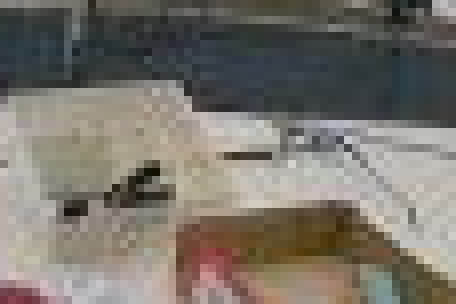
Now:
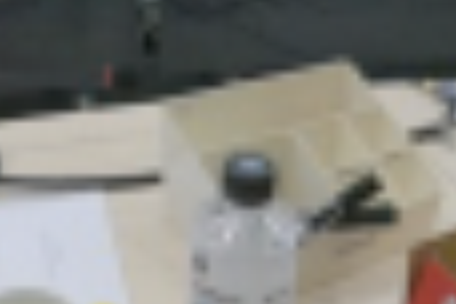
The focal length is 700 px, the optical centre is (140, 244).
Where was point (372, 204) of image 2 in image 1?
[153, 185]
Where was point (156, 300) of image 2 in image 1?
out of view
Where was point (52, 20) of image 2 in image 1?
out of view
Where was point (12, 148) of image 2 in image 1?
out of view
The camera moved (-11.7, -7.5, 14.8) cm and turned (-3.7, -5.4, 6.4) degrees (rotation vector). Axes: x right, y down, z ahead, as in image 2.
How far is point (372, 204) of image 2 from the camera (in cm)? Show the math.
Same point in image 1: (153, 185)
Lens distortion: too large to triangulate
Estimated depth ≈ 54.0 cm
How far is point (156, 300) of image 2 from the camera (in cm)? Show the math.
Same point in image 1: out of view, so can't triangulate
Estimated depth ≈ 58.9 cm
